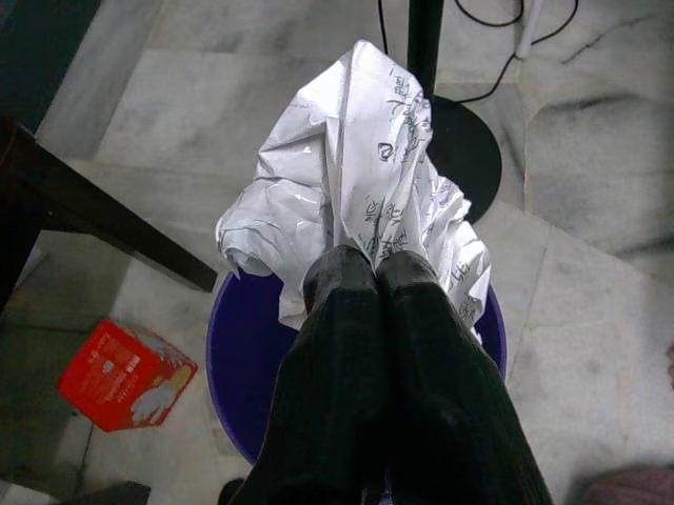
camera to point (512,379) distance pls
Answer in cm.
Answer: 62.0cm
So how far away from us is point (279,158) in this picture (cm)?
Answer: 12.6cm
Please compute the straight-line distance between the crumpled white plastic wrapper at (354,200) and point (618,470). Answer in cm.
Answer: 66.6cm
